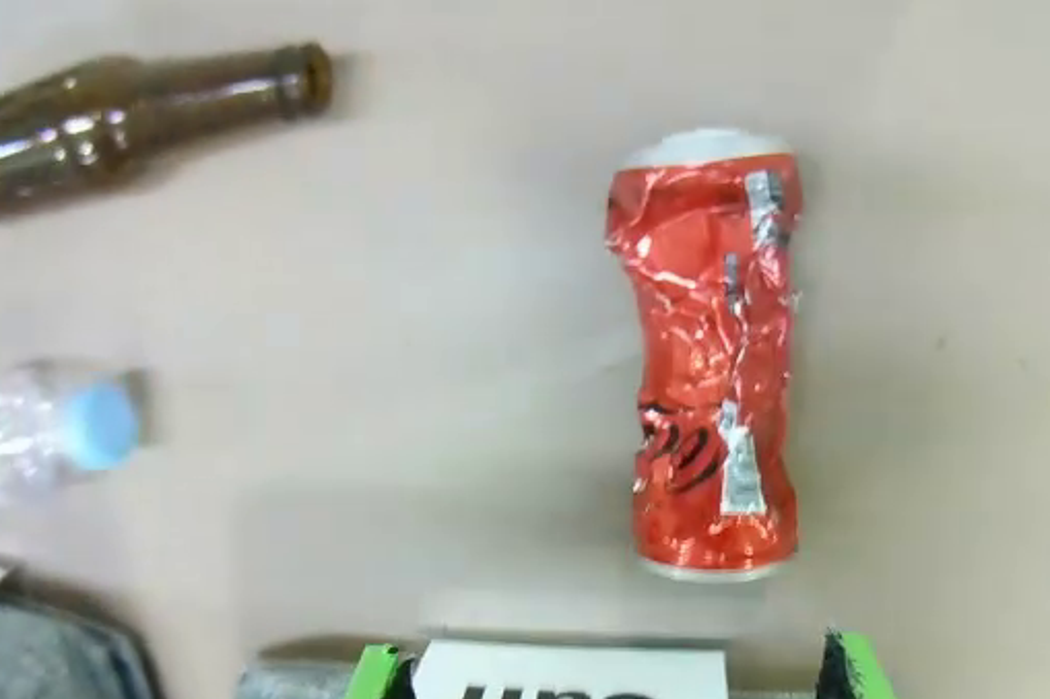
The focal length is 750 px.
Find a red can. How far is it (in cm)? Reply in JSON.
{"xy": [704, 203], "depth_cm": 19.5}
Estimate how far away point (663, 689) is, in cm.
24.6
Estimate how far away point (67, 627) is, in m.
0.268
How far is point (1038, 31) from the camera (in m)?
0.209
